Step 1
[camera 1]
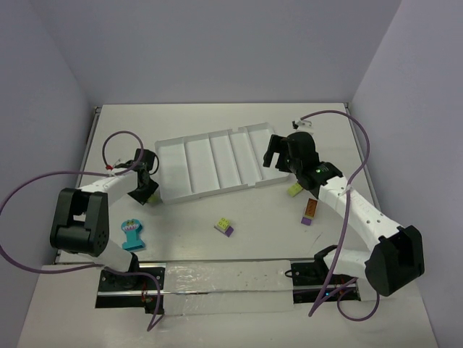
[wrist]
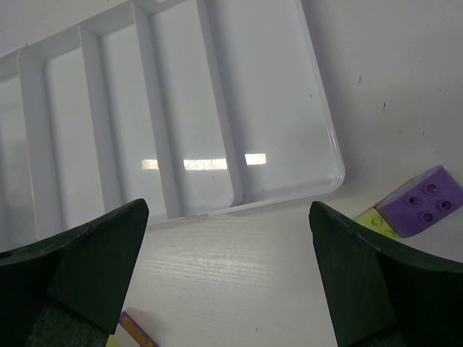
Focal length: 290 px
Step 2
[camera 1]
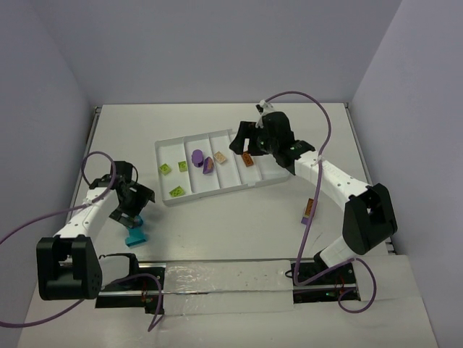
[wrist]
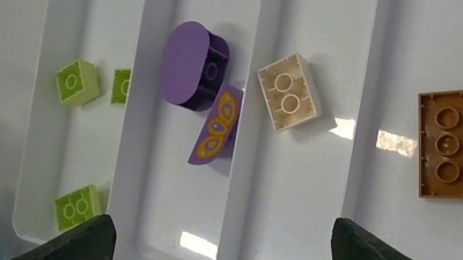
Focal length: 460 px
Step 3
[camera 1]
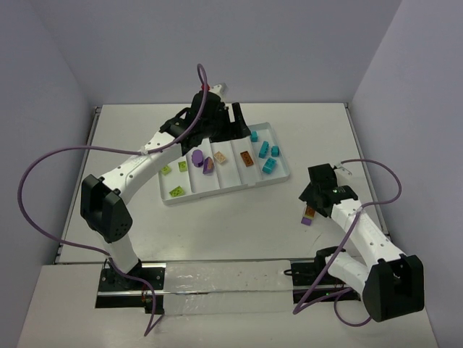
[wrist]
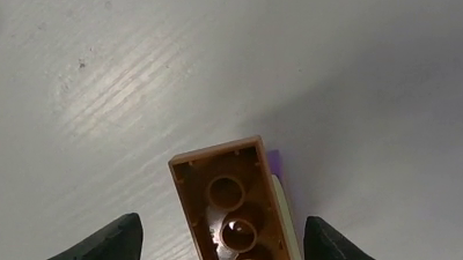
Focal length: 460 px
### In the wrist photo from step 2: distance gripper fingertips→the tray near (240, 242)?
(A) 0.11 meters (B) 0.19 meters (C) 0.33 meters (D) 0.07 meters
(B) 0.19 meters

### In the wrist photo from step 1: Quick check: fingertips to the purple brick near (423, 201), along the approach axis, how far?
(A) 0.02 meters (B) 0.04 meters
(B) 0.04 meters

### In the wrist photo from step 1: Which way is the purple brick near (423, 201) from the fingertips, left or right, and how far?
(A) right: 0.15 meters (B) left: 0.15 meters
(A) right: 0.15 meters

